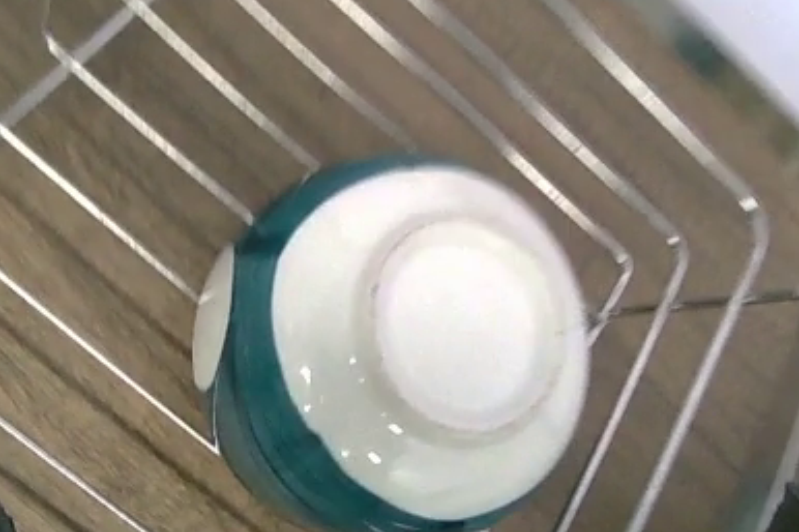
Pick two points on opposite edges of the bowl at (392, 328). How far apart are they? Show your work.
True size ≈ 10.6 cm
Edges: (210, 413), (577, 291)
Apparent size = √((577 − 210)² + (413 − 291)²) = 387 px
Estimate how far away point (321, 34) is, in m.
0.314
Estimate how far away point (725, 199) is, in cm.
37.9
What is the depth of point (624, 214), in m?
0.351
